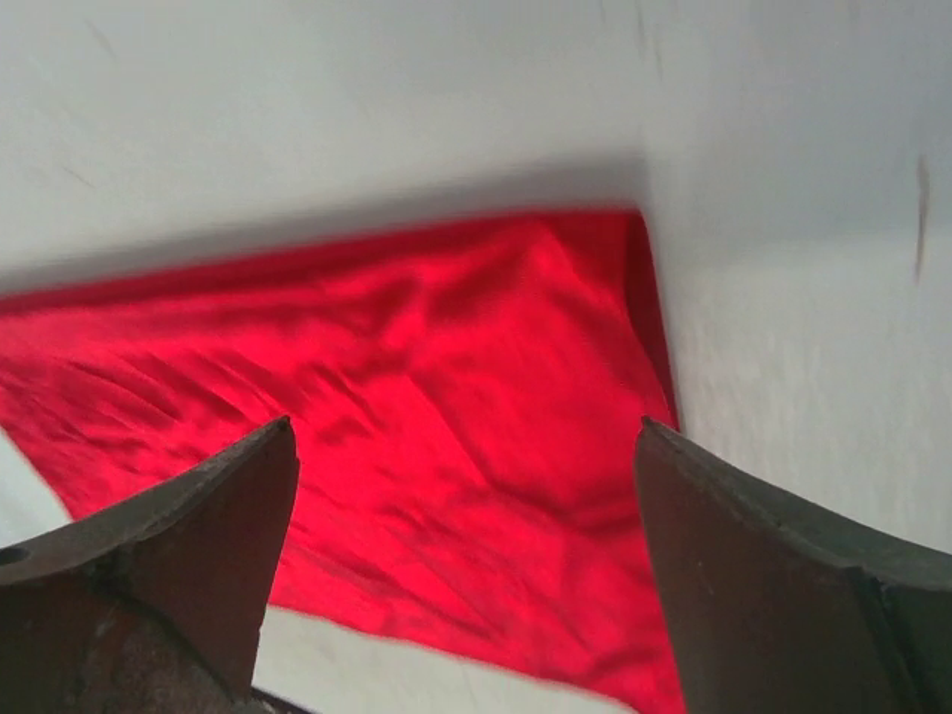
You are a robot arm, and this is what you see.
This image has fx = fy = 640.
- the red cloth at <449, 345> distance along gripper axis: 0.05 m
